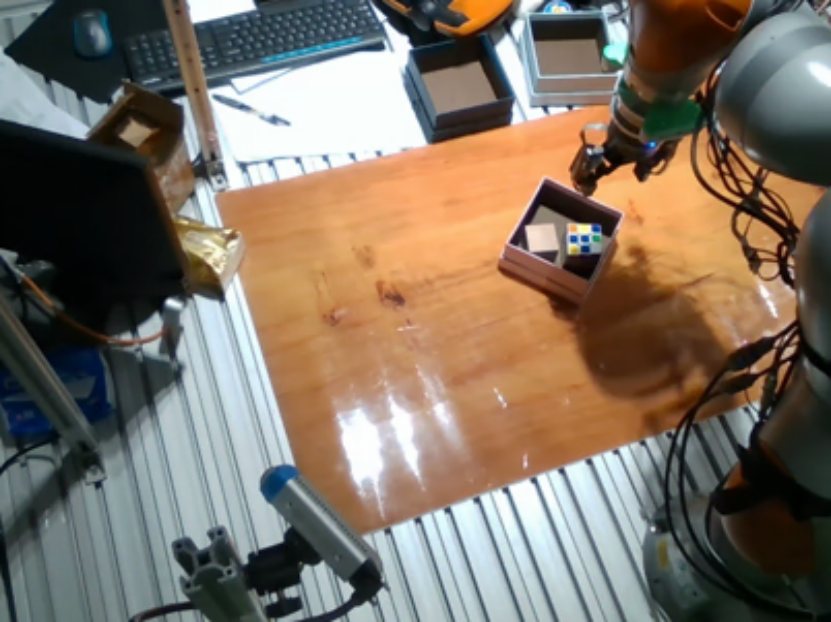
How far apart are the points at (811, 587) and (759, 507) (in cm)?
12.2
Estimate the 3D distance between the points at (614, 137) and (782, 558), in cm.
55.6
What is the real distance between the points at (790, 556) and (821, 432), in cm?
15.1
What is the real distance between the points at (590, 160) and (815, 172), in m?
0.420
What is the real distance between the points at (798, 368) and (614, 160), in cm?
45.7
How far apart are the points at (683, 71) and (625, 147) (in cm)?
18.4
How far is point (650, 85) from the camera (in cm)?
108.3
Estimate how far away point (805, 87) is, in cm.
82.0
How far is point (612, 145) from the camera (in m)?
1.227
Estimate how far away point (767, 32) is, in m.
0.865
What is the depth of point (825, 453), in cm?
87.9
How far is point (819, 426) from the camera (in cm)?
87.3
